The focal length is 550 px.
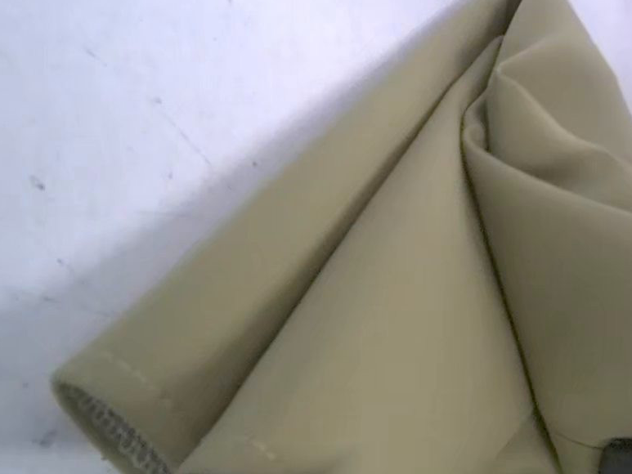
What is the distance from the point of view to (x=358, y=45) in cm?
15.7

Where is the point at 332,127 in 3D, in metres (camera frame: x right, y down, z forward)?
(0.006, -0.026, 0.143)

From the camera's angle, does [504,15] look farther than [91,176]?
Yes

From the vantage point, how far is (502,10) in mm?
198

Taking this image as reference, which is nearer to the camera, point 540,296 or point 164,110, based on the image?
point 164,110

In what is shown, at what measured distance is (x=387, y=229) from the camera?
0.134m

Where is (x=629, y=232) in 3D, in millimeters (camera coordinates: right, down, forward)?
(83, -1, 135)

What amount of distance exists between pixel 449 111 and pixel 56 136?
4.02 inches

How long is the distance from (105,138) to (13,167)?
0.016 metres

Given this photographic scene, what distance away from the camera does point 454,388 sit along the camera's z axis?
0.472 ft

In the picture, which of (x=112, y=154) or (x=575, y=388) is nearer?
(x=112, y=154)

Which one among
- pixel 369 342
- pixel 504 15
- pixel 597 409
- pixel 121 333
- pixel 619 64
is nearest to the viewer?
pixel 121 333

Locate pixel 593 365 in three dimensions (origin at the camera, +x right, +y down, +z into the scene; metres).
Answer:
(0.082, 0.035, 0.148)

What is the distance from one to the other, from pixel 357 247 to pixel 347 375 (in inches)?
1.13

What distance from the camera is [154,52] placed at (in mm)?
119

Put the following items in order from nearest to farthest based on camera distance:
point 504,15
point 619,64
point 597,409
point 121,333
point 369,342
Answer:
point 121,333 → point 369,342 → point 597,409 → point 504,15 → point 619,64

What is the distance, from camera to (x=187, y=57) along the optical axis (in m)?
0.124

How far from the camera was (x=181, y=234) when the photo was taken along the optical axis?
0.388ft

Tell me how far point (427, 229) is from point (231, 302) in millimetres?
58

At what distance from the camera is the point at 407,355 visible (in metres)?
0.132

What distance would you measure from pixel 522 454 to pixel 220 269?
0.117 m

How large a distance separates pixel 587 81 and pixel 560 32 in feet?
0.065

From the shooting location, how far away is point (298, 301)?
0.122 m
